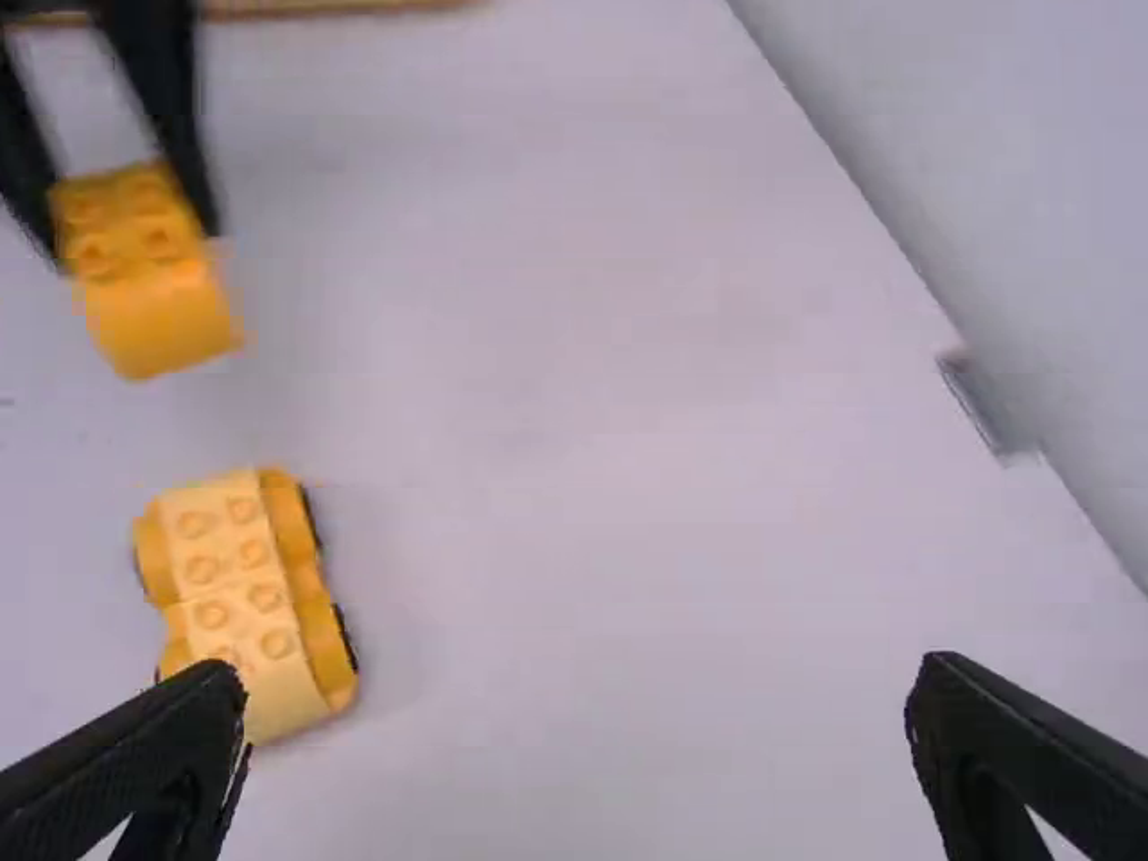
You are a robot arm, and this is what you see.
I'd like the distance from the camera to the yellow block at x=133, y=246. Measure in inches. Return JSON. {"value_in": 7.0}
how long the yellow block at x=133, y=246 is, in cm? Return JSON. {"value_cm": 5.5}
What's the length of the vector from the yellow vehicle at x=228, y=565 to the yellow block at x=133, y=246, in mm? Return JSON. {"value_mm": 104}
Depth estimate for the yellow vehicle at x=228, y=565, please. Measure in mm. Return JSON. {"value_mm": 229}
